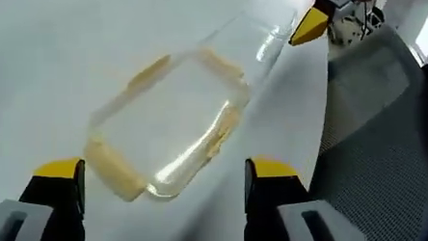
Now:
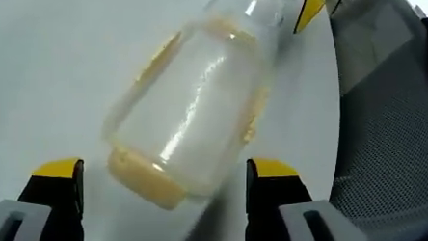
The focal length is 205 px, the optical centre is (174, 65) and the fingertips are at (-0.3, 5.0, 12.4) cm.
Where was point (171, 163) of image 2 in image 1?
[140, 163]
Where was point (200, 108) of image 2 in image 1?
[175, 122]
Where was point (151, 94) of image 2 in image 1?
[134, 105]
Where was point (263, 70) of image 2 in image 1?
[242, 100]
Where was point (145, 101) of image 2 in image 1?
[127, 109]
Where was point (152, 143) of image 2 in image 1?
[128, 143]
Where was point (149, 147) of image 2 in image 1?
[125, 146]
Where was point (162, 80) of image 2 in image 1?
[146, 95]
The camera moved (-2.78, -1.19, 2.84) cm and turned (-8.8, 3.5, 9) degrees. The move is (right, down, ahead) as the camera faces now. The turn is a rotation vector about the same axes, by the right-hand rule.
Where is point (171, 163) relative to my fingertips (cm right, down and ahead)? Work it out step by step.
Same point in image 1: (140, 163)
Lens distortion: noticeable, but triangulation still works here
Without the rotation = (140, 163) rotated by (8.8, -3.5, -9) degrees = (142, 132)
Shift in y = 132 - 163 = -31 px
Pixels from centre = 132 - 65 = 67 px
Depth = (focal length * move down - pixels from centre * move ahead) / shift = (205 * (-1.19) - 67 * 2.84) / (-31) = (-243.95 - 190.28) / (-31) = -434.23 / (-31) = 14.0 cm
Right of the camera: about -0.3 cm
Down from the camera: about 7.2 cm
Offset = (right, down, depth) - fingertips = (-0.3, 7.2, 14.0) - (-0.3, 5.0, 12.4) = (0.0, 2.2, 1.6) cm
If I closed now, would that point be between the fingertips? no
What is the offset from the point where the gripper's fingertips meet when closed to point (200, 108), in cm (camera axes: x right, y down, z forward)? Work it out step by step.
Same point in image 1: (175, 122)
Lens distortion: small
Without the rotation = (175, 122) rotated by (8.8, -3.5, -9) degrees = (169, 89)
Shift in x = 169 - 200 = -31 px
Pixels from centre = 169 - 174 = -5 px
Depth = (focal length * move right - pixels from centre * move ahead) / shift = (205 * (-2.78) - (-5) * 2.84) / (-31) = (-569.9 - (-14.2)) / (-31) = -555.7 / (-31) = 17.9 cm
Right of the camera = (x - centre x) * depth / focal length = (200 - 174) * 17.9 / 205 = 2.3 cm
Down from the camera = (y - centre y) * depth / focal length = (108 - 65) * 17.9 / 205 = 3.8 cm
Offset = (right, down, depth) - fingertips = (2.3, 3.8, 17.9) - (-0.3, 5.0, 12.4) = (2.6, -1.2, 5.5) cm
If I closed now, would that point be between the fingertips? no
